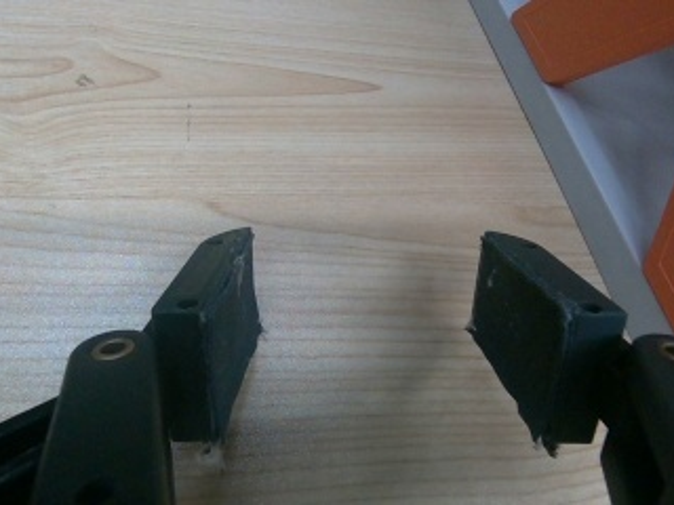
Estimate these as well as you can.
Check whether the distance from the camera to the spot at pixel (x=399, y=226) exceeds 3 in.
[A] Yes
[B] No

[A]

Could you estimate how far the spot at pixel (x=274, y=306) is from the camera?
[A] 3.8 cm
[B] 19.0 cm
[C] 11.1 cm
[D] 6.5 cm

[C]

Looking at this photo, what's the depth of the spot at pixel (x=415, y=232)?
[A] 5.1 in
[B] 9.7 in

[A]

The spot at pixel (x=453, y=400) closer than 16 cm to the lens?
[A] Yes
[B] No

[A]

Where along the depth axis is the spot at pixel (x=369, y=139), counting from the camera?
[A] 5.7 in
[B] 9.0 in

[A]

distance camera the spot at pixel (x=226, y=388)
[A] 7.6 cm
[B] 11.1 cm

[A]

